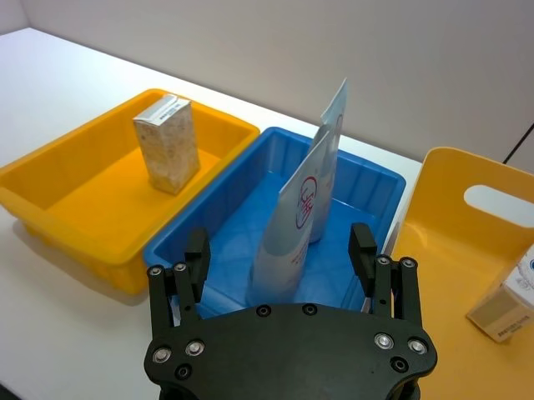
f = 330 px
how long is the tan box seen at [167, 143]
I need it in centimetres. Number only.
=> 10.9
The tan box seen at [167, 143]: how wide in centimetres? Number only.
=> 6.6
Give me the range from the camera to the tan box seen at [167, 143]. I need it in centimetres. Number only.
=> 35.1
